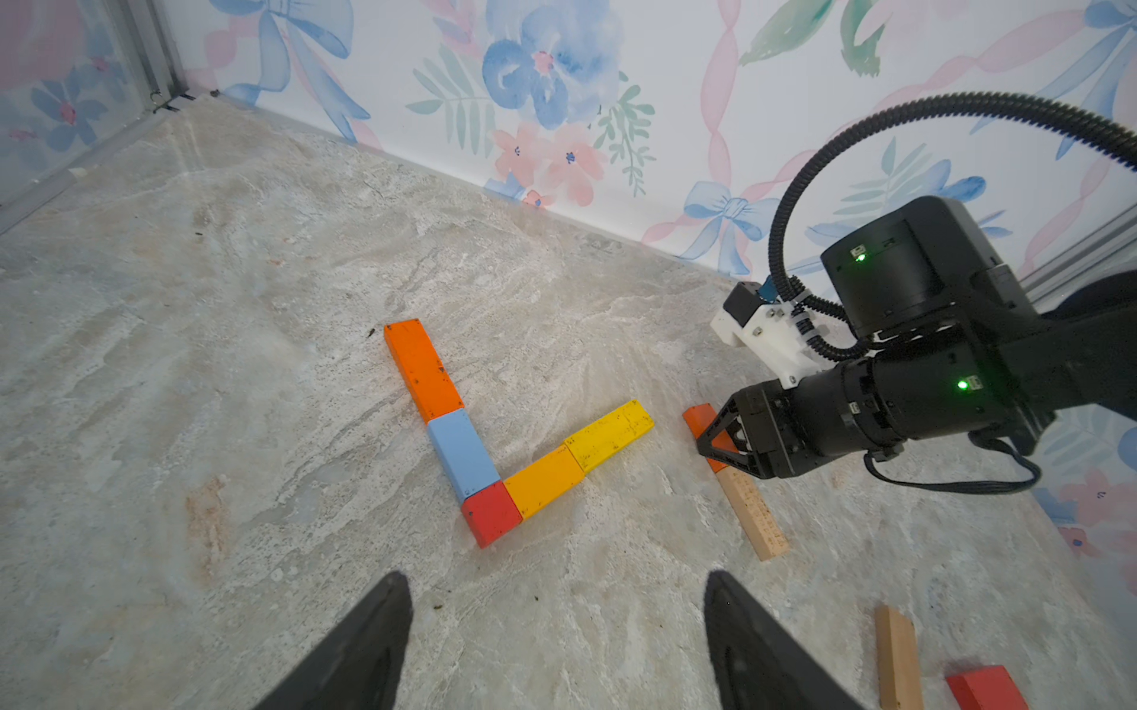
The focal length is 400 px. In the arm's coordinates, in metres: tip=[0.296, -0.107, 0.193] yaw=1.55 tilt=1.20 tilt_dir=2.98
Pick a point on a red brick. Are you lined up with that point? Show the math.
Red brick: pixel (491, 513)
Spot straight below the gripper: (450, 665)
Error right in the picture ≈ 0.011 m
Error up in the picture ≈ 0.076 m
Picture right, in the arm's axes = (cos(yaw), sin(yaw)) = (cos(1.55), sin(1.55)) = (0.021, 1.000)
Picture up, in the arm's axes = (-sin(yaw), cos(yaw)) = (-1.000, 0.021)
Move = error right × picture right + error up × picture up = 0.011 × (0.021, 1.000) + 0.076 × (-1.000, 0.021) = (-0.076, 0.013) m
Goal = tip + move = (0.296, -0.107) + (-0.076, 0.013) = (0.220, -0.094) m
Length of the move = √((-0.076)² + 0.013²) = 0.077 m
Lined up (within 0.02 m)? 0.077 ≥ 0.02, so no
